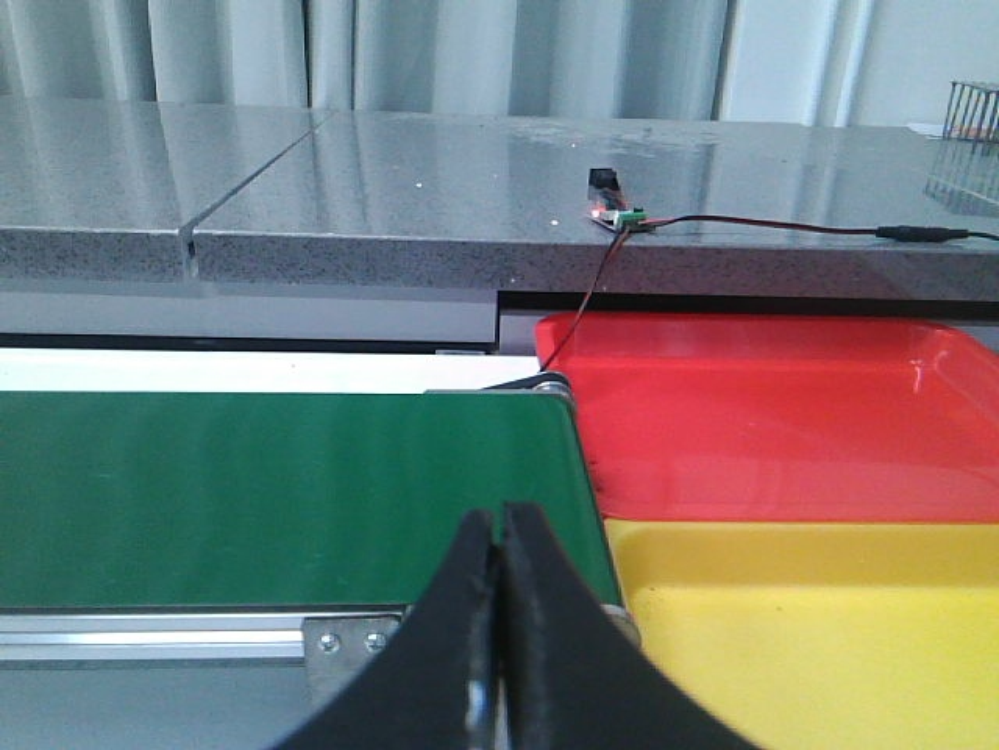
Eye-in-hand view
> If we only count the gripper's forward direction, how far is the red plastic tray at <720, 417> from the fingertips? (in cm) Roughly is fine. Write numbers in words.
thirty-eight centimetres
> What's the left-right, up-down, front-back correction to get the jaws on the yellow tray at <837, 636>? (in cm) Roughly is fine. Write numbers in words.
fifteen centimetres right, seventeen centimetres down and eighteen centimetres forward
> How far apart sideways are the gripper tips and the red plastic tray at <720, 417>, and in what direction? (in cm) Roughly is fine. Write numbers in words.
fifteen centimetres right
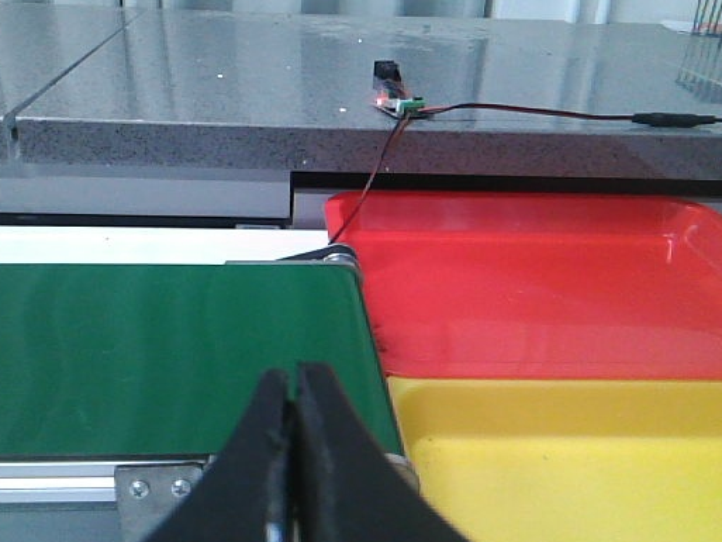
> If we only count the gripper's forward direction, how far is the red plastic tray at <521, 286> from the fingertips? (in cm) Roughly is fine. Write numbers in words.
thirty-eight centimetres
> What's the left-right, up-down, front-back correction to get the jaws on the yellow tray at <580, 480>? (in cm) Roughly is fine. Write numbers in words.
fourteen centimetres right, seventeen centimetres down and eighteen centimetres forward
> How far apart sideways are the gripper tips and the red plastic tray at <521, 286>, and in what direction? (in cm) Roughly is fine. Write numbers in words.
seventeen centimetres right
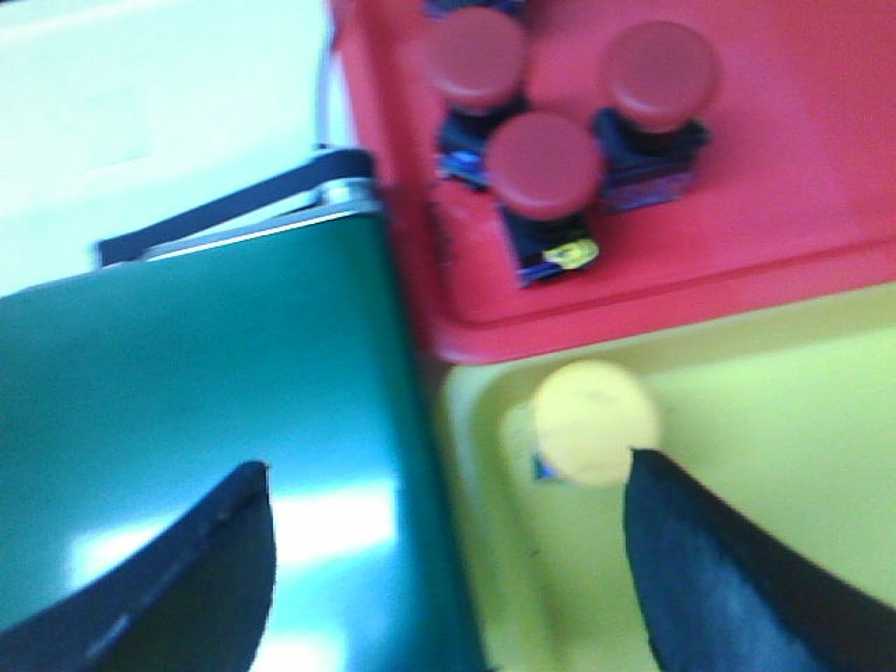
> If we only count the gripper's forward direction, how far is the red tray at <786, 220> from the fingertips? (in cm) Roughly is fine. Write numbers in words.
nineteen centimetres
> How far apart sideways are the gripper tips and the red tray, and in what direction? (in cm) Roughly is fine. Write numbers in words.
fourteen centimetres right
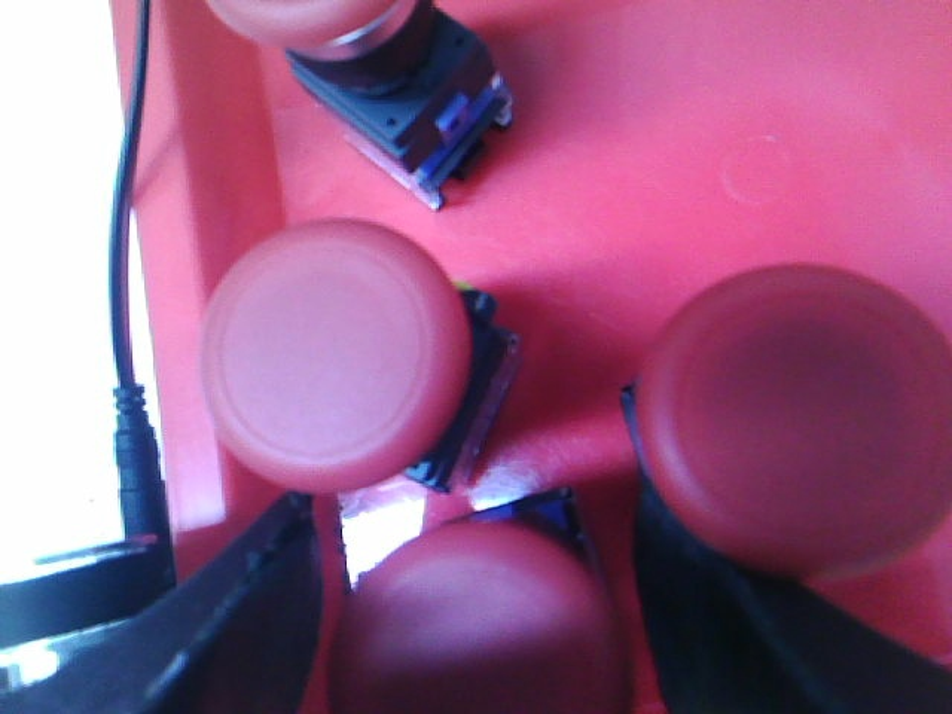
> If we only count the gripper's forward direction, how far is the red plastic tray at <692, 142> from the fingertips? (in cm) Roughly is fine. Write numbers in words.
eight centimetres
> How far apart sideways are the gripper tips and the red plastic tray, and in what direction? (in cm) Roughly is fine. Write numbers in words.
five centimetres right
